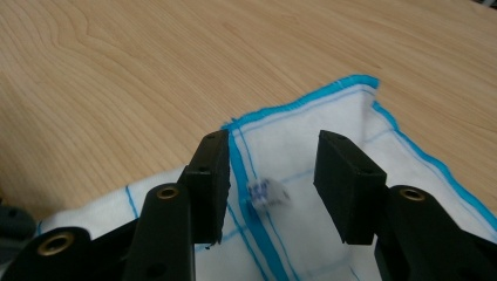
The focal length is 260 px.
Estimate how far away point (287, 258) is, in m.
0.134
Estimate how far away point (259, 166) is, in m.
0.164
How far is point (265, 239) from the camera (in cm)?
13.9
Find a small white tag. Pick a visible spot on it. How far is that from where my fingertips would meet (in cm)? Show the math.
Where the fingertips would meet: at (268, 155), depth ≈ 11.2 cm
Small white tag: at (269, 193), depth ≈ 15.3 cm
Forward = object depth - fingertip depth = 15.3 - 11.2 = 4.1 cm
Right of the fingertips ≈ 0.4 cm
Down from the fingertips ≈ 2.6 cm
Distance = √(forward² + right² + down²) = √(4.1² + 0.4² + 2.6²) = 4.9 cm
